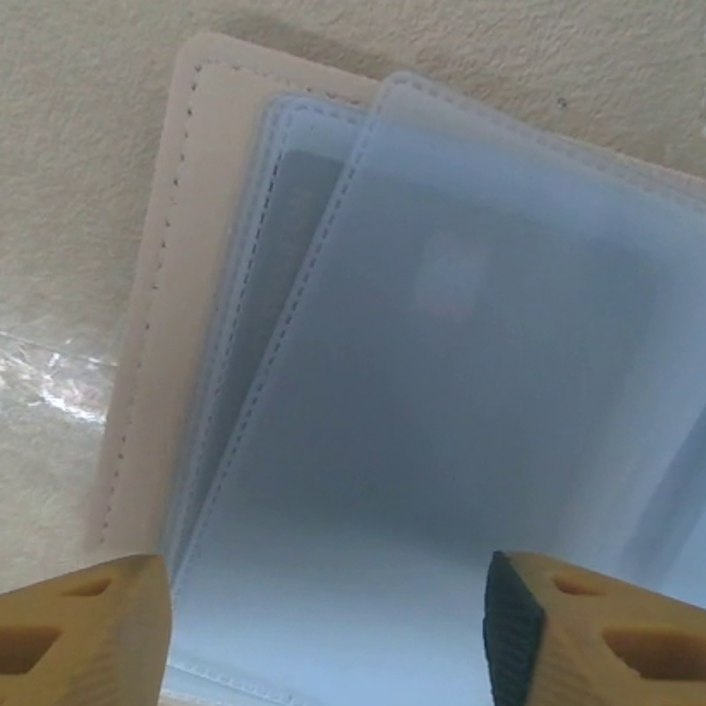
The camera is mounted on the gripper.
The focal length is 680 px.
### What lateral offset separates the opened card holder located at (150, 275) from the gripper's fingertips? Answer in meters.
0.027 to the left

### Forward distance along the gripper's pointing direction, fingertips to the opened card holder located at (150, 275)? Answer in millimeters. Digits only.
25

